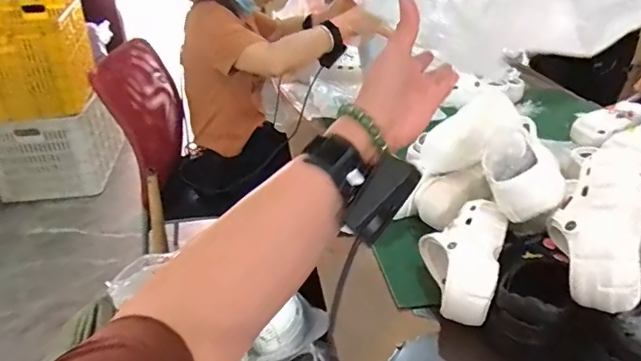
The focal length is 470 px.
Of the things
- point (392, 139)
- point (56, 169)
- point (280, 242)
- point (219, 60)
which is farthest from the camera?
point (56, 169)

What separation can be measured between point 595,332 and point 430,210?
12.61 inches

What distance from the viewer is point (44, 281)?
1708mm

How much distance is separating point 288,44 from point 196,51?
27.2 cm

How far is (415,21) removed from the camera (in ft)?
1.361

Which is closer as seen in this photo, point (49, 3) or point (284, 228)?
point (284, 228)

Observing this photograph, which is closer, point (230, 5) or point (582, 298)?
point (582, 298)

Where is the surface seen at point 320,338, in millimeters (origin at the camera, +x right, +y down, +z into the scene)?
(-1, 280, 830)

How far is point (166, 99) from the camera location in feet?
4.891

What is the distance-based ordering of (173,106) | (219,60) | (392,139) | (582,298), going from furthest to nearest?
(173,106), (219,60), (582,298), (392,139)

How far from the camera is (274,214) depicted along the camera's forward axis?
0.360 meters

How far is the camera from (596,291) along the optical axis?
58.1 cm

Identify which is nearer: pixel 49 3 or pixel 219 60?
pixel 219 60

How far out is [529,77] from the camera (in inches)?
64.04

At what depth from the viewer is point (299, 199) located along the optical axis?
1.210 ft

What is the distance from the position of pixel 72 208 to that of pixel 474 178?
1732 mm

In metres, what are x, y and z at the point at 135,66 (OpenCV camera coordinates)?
(-0.519, -0.320, 1.312)

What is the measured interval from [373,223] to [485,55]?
1.112 metres

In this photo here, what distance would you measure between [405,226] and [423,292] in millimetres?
150

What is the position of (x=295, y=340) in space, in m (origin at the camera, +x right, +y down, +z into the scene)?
(-0.044, 0.282, 0.823)

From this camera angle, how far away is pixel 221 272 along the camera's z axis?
340mm

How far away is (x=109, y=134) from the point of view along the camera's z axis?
7.051 feet

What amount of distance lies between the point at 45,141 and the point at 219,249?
1.839m
